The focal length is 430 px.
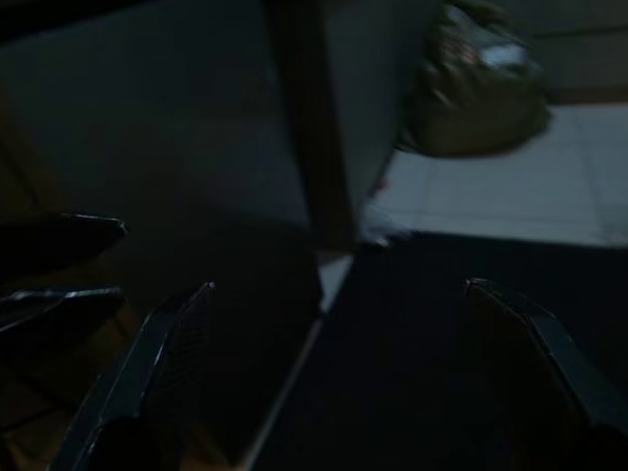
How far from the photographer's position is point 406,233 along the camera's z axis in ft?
4.181

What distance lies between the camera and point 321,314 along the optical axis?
1117 millimetres

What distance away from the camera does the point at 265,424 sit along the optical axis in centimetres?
91.0

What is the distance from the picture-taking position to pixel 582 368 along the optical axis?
0.073 meters

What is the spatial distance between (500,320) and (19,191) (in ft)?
1.772

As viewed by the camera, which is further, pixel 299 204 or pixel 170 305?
pixel 299 204

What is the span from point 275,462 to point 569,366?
893 millimetres

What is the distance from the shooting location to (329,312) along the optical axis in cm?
111.5

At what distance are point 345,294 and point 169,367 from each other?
1088mm

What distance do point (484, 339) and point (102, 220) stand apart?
166mm

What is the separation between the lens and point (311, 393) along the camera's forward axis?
0.943 meters

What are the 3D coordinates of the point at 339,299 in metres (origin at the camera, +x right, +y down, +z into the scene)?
(0.067, 0.170, 1.143)

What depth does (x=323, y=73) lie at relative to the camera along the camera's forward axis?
0.963 meters

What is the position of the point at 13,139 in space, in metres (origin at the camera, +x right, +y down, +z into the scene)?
(-0.302, -0.097, 0.423)

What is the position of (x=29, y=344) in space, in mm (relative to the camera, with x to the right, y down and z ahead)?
(-83, 32, 123)

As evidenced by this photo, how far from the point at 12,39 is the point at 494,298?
477 millimetres

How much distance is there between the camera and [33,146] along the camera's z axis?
425 mm

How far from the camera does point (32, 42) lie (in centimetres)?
40.4
